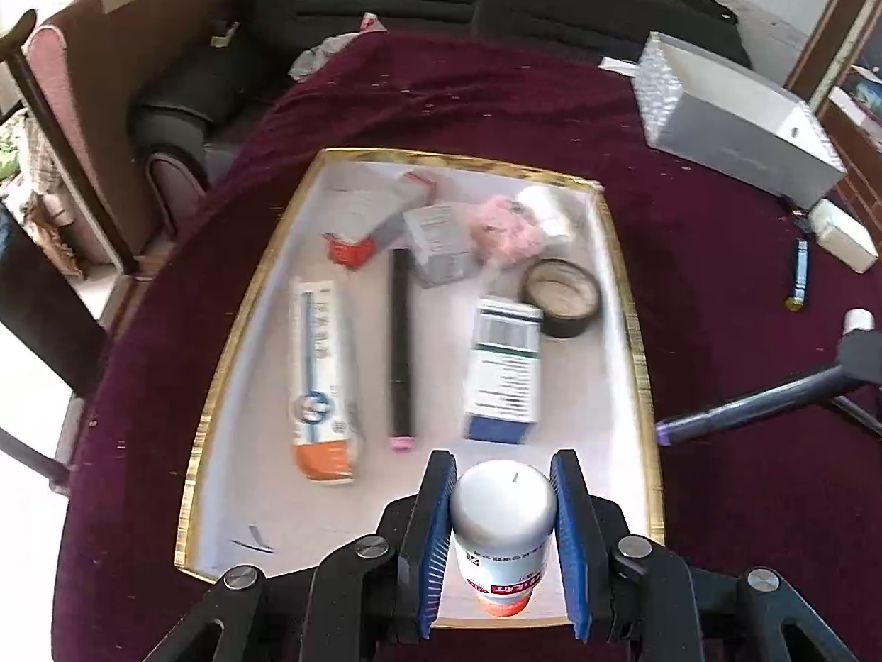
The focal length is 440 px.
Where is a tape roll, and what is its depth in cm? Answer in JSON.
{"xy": [568, 296], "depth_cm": 31.7}
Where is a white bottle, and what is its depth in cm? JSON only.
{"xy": [502, 504], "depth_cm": 9.8}
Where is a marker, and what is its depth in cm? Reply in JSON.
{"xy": [399, 257], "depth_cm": 29.4}
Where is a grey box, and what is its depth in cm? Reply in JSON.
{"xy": [707, 110], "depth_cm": 39.9}
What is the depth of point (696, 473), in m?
0.266
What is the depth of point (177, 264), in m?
0.258
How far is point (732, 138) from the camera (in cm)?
42.5
